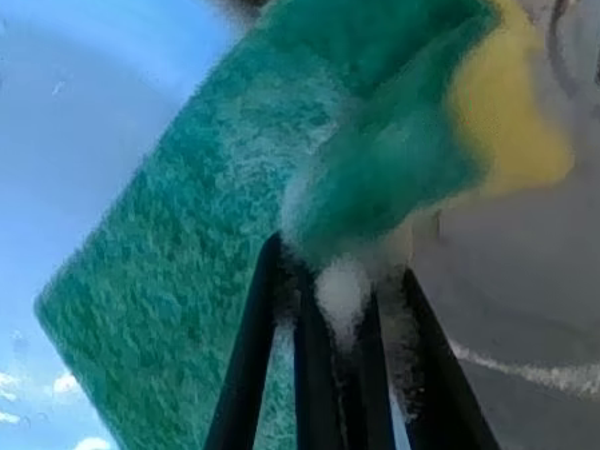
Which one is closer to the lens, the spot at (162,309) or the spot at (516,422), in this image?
The spot at (162,309)
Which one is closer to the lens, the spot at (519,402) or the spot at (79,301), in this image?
The spot at (79,301)
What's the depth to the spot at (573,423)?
479 millimetres
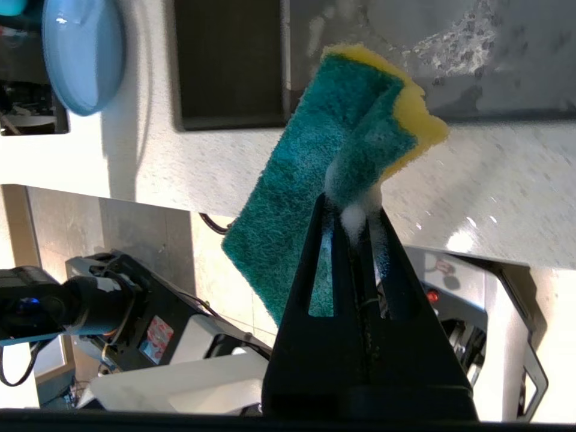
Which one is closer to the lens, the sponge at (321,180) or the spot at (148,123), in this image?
The sponge at (321,180)
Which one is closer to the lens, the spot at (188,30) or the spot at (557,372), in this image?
The spot at (188,30)
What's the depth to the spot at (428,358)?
72 millimetres
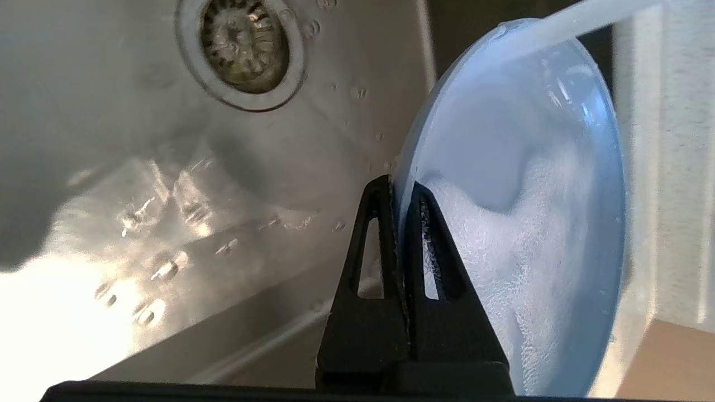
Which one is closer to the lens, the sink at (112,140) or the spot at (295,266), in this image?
The sink at (112,140)
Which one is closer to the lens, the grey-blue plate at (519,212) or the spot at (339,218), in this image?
The grey-blue plate at (519,212)
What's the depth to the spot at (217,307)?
298 millimetres
